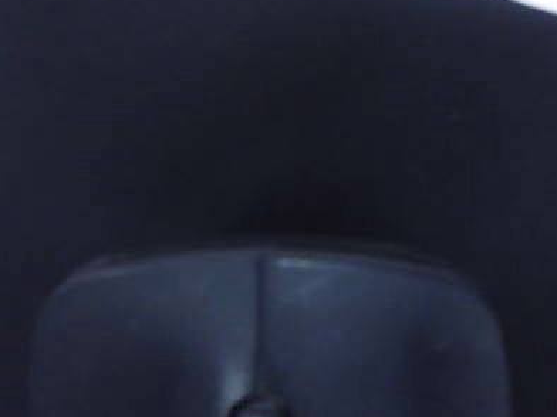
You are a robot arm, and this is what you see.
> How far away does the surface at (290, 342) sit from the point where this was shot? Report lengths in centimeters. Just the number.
7.9
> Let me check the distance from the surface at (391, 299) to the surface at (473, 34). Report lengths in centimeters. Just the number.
6.5
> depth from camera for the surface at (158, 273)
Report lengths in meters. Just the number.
0.084
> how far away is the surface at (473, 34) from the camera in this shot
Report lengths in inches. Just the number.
4.7
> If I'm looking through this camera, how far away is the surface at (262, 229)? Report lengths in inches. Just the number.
5.2
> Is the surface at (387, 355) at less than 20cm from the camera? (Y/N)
Y
